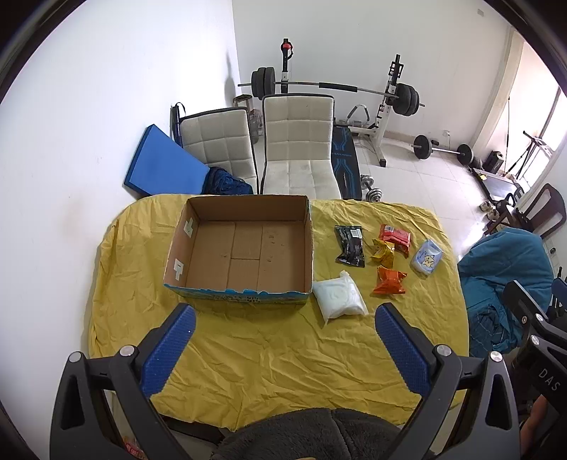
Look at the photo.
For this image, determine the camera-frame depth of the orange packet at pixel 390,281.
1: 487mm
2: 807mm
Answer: 1
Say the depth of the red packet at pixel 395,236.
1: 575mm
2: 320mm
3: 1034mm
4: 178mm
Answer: 1
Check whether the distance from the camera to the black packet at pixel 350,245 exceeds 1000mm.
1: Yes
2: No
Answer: 2
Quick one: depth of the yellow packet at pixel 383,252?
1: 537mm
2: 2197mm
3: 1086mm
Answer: 1
